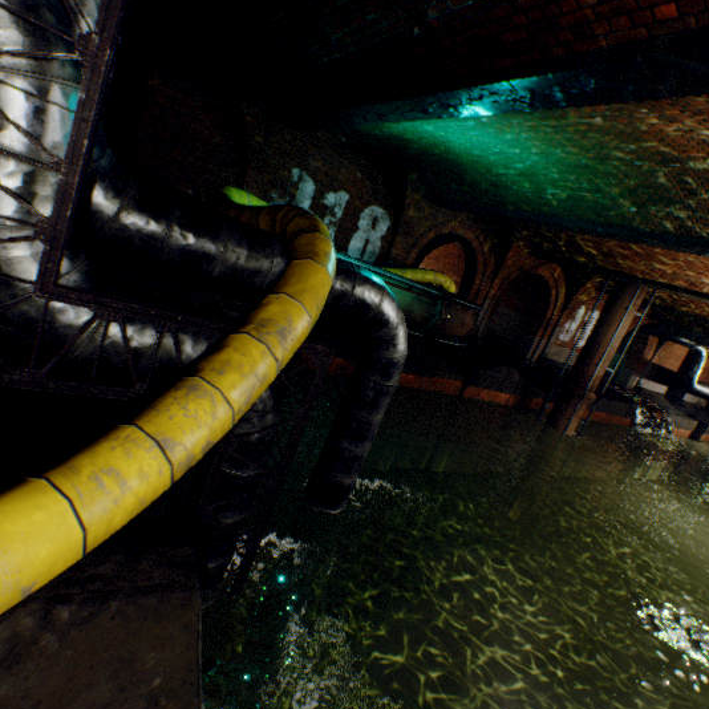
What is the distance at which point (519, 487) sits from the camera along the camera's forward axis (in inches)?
635

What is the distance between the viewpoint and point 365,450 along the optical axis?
597 centimetres

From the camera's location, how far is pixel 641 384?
2585 cm

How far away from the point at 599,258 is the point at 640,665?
11.2m

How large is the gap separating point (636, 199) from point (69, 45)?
758 centimetres

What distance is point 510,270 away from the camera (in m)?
16.1

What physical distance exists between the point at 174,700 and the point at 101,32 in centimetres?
338

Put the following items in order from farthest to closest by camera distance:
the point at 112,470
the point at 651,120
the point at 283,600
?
the point at 283,600 > the point at 651,120 > the point at 112,470

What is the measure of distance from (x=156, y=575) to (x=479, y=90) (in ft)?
16.5

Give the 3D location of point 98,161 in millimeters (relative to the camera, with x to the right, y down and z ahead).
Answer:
(-2022, -1540, 3326)

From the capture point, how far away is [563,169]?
694 cm

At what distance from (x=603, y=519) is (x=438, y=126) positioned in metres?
19.9

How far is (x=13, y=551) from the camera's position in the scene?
1.62 meters

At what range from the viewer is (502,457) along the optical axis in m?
18.0

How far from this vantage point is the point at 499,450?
17701 millimetres

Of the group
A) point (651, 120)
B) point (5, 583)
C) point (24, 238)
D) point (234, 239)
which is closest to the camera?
point (5, 583)

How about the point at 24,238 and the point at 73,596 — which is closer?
the point at 73,596

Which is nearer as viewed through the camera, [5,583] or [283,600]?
[5,583]

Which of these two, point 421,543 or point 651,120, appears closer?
point 651,120

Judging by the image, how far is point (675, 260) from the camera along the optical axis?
32.6 ft

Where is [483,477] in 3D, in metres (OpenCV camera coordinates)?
(5.20, 4.86, 17.21)

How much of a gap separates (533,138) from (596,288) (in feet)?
46.2

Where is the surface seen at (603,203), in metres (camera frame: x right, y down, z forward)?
(4.43, -2.70, 7.36)
